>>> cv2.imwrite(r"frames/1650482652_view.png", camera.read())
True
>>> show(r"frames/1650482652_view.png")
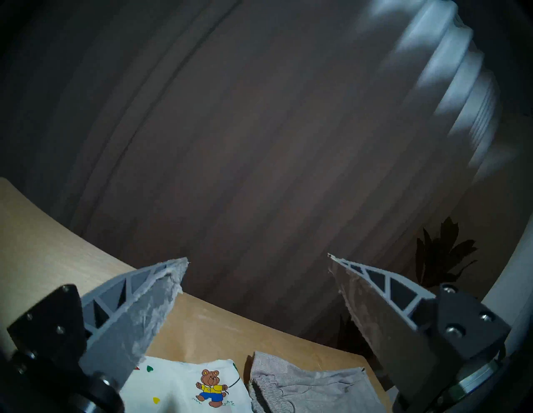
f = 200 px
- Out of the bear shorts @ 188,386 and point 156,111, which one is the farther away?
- Point 156,111
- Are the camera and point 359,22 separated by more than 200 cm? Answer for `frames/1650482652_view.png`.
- No
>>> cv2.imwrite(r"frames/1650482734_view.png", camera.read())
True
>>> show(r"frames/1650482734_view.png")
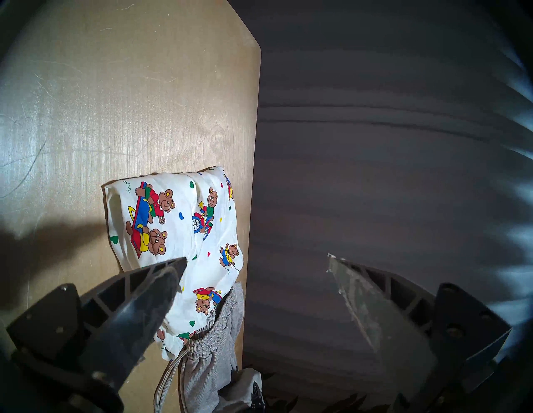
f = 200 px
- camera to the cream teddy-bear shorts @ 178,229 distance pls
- 22.7 cm
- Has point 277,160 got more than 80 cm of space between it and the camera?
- Yes
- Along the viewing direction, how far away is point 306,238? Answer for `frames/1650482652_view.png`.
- 103.3 cm
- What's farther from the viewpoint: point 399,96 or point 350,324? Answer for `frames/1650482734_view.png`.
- Point 350,324
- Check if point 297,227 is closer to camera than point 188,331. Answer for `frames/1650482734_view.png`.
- No
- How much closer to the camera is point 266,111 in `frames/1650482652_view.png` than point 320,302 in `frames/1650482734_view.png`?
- 27.5 cm
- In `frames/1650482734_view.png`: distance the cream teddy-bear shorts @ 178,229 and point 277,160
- 85.4 cm
